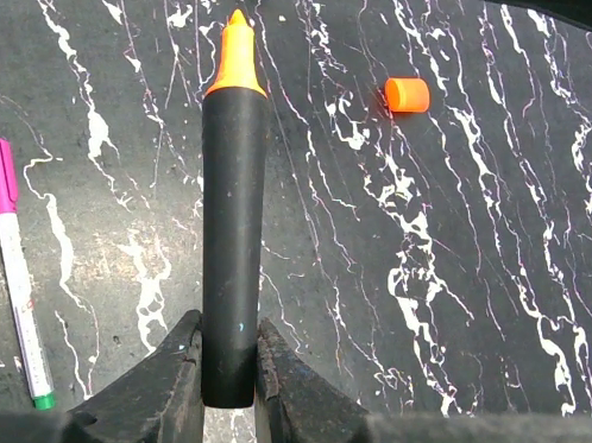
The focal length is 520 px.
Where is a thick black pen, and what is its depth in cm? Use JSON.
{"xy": [233, 149], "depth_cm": 11.7}
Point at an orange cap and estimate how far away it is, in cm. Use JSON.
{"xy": [404, 89], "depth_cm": 39.4}
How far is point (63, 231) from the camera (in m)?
0.278
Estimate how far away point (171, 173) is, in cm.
31.1
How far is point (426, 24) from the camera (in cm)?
44.0
